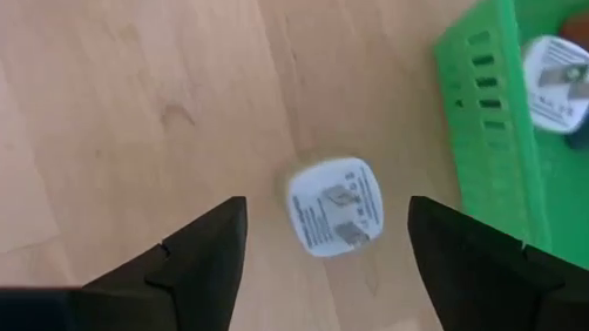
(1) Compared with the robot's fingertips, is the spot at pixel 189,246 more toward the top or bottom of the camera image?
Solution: Bottom
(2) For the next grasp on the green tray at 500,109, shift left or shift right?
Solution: Right
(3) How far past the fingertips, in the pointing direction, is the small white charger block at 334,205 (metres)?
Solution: 0.011 metres
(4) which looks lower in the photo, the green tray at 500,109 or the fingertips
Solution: The fingertips
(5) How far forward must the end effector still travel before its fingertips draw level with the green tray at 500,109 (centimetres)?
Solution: 1.6 centimetres
